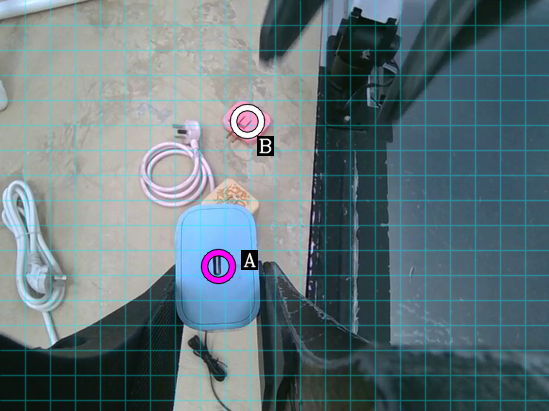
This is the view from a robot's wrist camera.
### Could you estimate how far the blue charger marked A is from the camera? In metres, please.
~0.123 metres

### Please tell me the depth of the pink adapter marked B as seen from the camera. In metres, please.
~0.578 metres

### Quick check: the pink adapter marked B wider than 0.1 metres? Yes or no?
no

